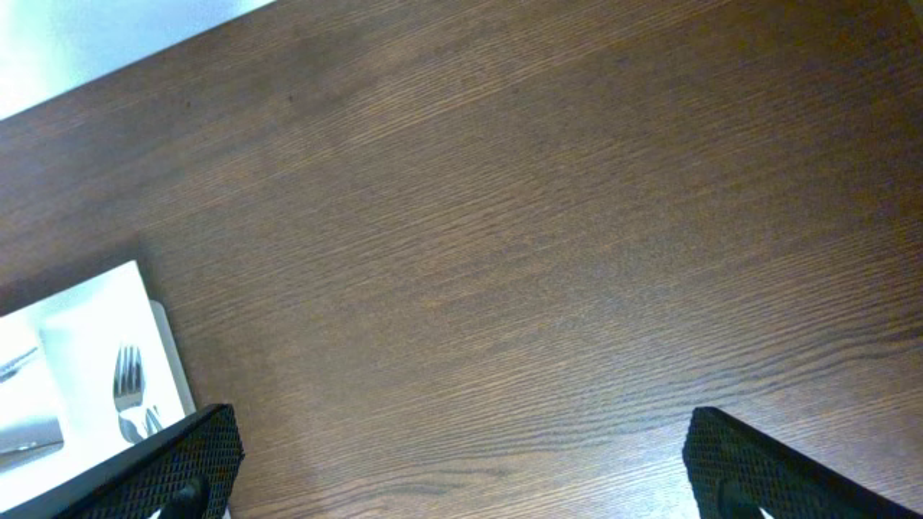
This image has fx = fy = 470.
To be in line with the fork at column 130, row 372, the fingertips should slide 25.6 cm left.
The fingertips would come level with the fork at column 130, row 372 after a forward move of 21.8 cm.
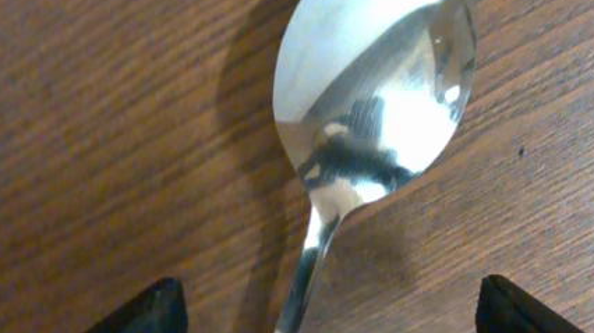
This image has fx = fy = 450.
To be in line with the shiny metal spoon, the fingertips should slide 1.0 cm right.
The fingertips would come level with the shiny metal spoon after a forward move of 2.3 cm.
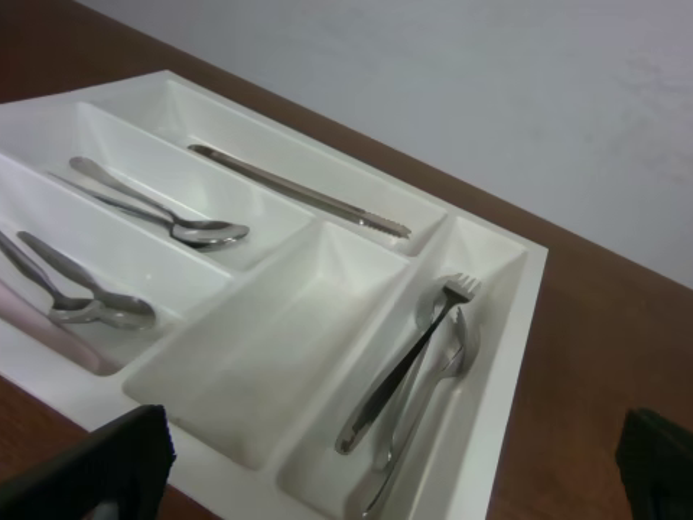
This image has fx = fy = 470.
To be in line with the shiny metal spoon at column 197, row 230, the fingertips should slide 15.2 cm left.
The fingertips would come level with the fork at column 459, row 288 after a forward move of 27.7 cm.
